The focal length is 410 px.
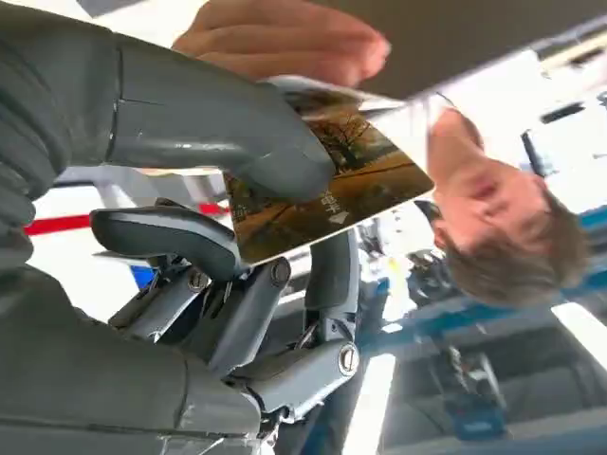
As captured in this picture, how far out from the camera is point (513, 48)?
0.761 ft

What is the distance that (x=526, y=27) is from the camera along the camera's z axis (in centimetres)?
23.1

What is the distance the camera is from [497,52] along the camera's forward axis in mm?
235

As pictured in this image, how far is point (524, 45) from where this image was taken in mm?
230

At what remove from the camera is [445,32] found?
0.25 metres

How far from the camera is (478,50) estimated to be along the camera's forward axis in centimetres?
24.0

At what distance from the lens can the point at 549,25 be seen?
226 millimetres

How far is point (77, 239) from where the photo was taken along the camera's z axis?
115.1cm

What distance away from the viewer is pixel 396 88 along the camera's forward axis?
257 mm
